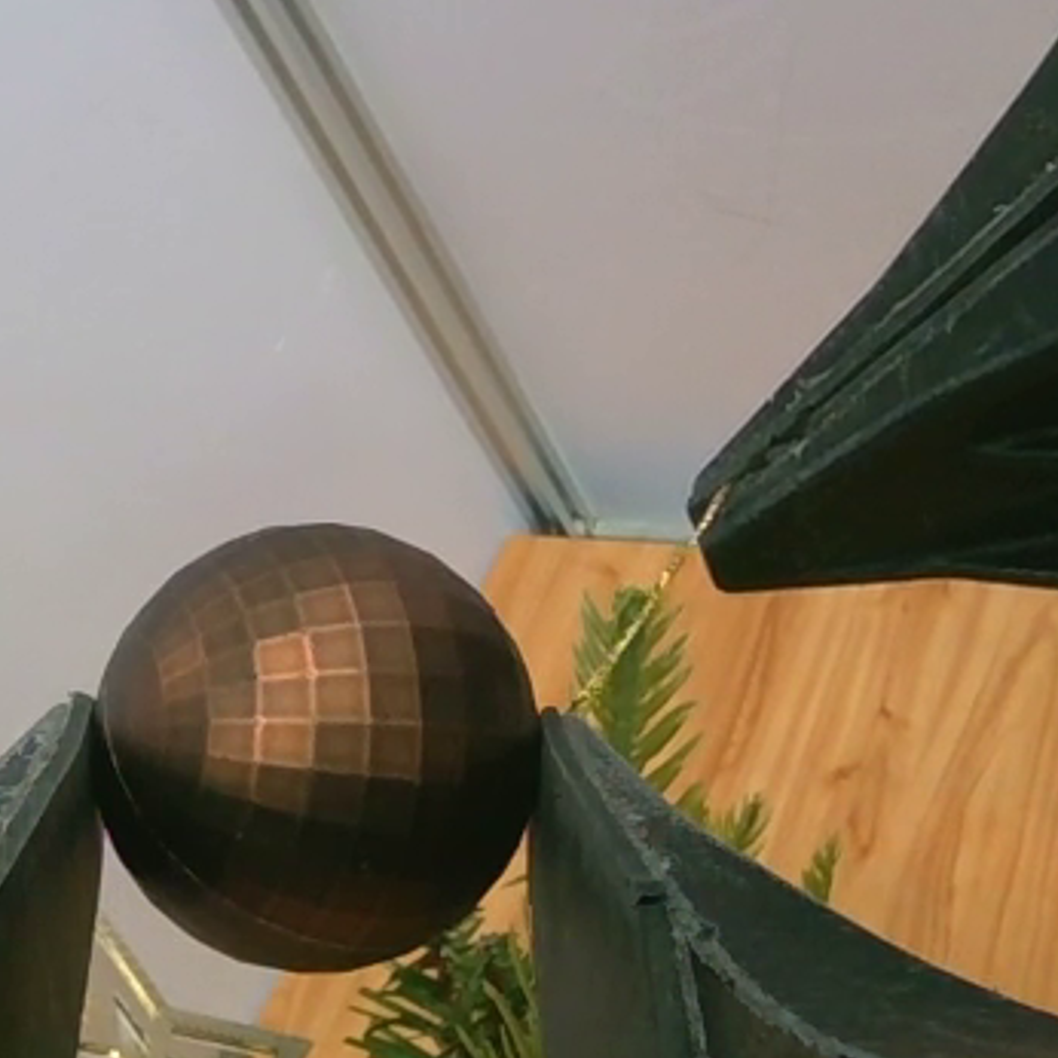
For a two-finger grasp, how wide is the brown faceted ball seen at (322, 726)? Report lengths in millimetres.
roughly 43 mm
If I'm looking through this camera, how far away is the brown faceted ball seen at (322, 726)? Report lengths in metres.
Somewhere near 0.123 m.
